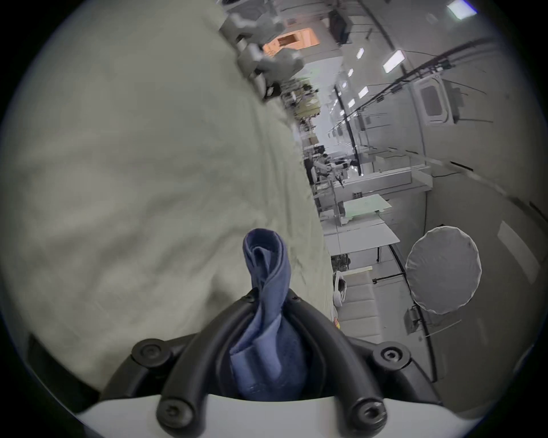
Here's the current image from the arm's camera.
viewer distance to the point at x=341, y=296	1068 mm
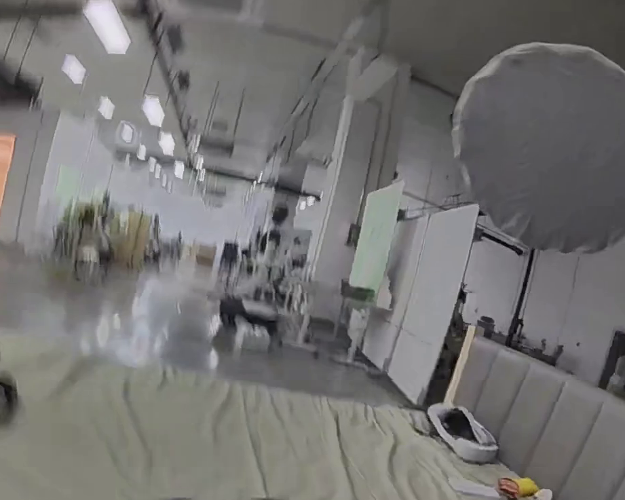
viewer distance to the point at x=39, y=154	5858 mm
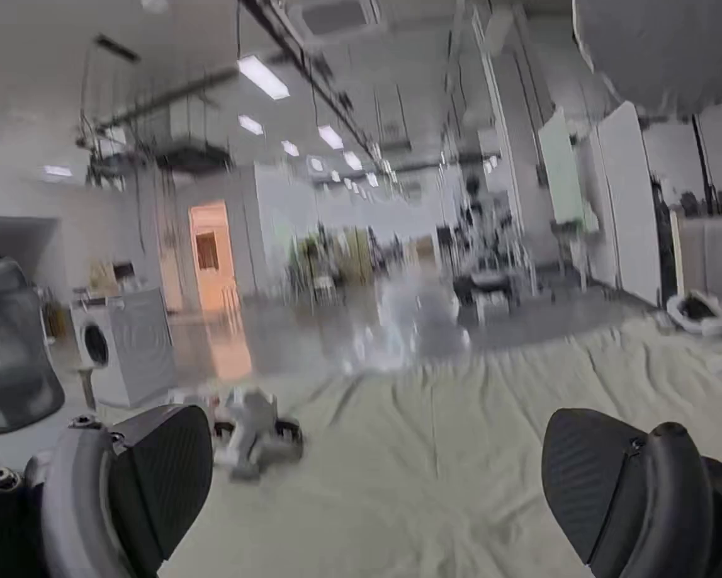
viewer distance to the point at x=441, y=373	1099 mm
